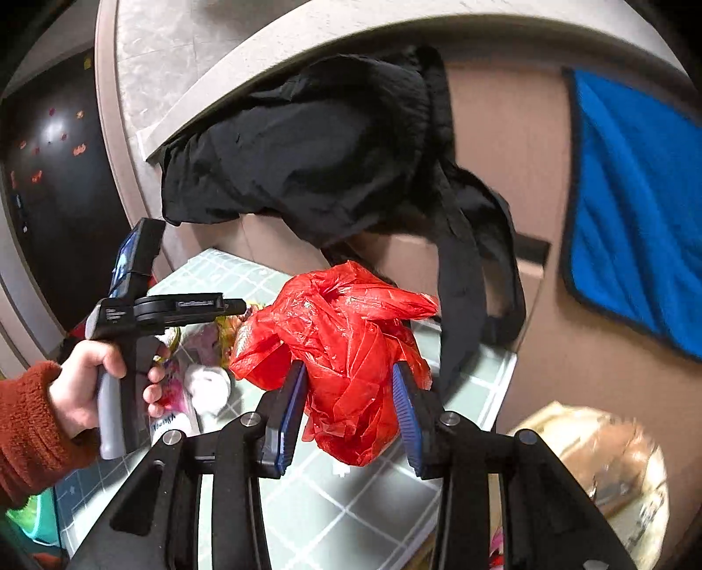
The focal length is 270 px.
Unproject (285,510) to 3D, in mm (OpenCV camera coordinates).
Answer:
(-47, 158, 150)

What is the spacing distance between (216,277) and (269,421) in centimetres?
43.4

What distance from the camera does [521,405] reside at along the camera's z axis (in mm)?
244

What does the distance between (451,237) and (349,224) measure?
0.330ft

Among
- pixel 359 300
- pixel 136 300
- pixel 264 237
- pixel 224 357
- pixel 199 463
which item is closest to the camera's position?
pixel 199 463

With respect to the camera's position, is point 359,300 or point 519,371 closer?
point 359,300

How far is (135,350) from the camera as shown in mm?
177

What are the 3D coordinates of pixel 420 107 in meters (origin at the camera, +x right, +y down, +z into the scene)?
(0.044, -0.118, 0.133)

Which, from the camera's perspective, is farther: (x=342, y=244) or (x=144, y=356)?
(x=342, y=244)

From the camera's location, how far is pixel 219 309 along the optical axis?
22.5 centimetres

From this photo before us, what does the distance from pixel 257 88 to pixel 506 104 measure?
25.5cm

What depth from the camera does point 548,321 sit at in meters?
0.18

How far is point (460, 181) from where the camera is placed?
0.539 feet

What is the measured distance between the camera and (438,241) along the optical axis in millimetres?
200

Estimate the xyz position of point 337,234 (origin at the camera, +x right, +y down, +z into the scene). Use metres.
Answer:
(-0.011, -0.060, 0.253)

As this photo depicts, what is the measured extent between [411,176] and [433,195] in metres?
0.02

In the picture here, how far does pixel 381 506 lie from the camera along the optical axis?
148mm

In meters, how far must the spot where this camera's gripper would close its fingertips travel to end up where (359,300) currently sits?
0.04

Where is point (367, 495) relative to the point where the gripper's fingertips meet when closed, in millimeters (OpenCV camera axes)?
(12, 106, 27)

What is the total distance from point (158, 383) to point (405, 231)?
0.28 meters

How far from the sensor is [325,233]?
0.840 feet

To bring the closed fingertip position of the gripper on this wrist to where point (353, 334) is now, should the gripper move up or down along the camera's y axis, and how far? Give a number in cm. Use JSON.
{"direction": "up", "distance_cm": 2.0}

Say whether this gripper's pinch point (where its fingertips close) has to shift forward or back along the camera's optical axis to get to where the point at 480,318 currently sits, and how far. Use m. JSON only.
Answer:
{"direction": "forward", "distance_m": 0.043}

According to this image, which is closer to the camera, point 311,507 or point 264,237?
point 311,507

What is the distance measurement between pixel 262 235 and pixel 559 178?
1.284 feet

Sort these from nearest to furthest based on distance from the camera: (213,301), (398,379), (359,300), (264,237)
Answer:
(398,379), (359,300), (213,301), (264,237)

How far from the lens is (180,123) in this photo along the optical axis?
33.5 centimetres
